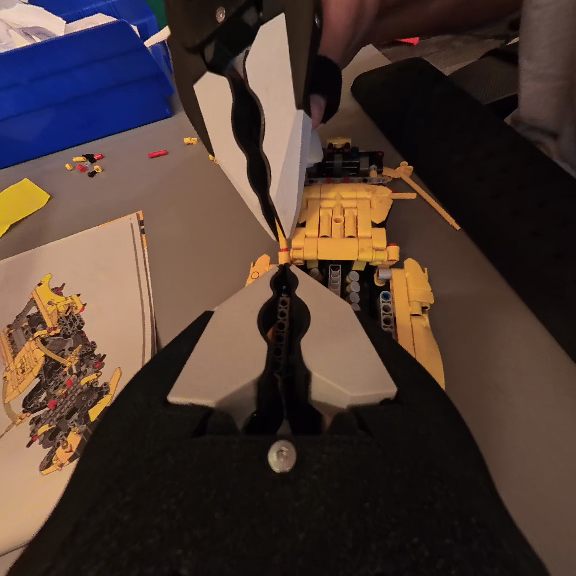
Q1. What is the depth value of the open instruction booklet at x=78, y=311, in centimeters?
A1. Depth: 22.2 centimeters.

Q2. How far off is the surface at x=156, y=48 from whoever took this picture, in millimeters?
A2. Looks like 333 millimeters.

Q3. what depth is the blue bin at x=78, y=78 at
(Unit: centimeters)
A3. 28.1 centimeters from the camera.

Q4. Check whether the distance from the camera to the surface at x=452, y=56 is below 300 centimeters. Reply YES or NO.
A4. YES.

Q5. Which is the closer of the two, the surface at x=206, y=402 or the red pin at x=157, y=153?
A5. The surface at x=206, y=402, I think.

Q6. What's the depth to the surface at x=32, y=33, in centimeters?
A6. 26.0 centimeters, roughly.

